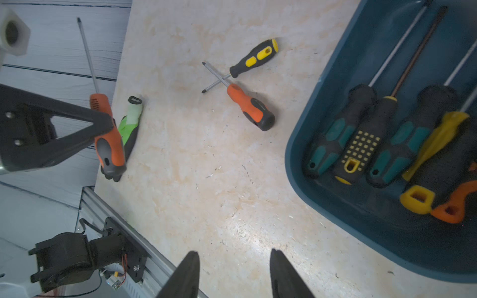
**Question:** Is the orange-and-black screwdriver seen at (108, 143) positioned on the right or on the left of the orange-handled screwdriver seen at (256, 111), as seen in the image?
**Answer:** left

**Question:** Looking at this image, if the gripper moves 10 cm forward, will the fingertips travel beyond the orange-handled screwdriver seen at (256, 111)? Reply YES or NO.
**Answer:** NO

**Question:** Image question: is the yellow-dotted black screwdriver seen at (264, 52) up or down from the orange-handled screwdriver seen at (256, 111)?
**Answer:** up

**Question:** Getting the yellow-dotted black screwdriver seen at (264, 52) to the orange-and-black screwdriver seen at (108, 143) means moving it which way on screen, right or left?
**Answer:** left

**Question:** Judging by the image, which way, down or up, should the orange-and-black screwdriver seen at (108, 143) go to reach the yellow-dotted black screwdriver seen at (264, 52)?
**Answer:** up

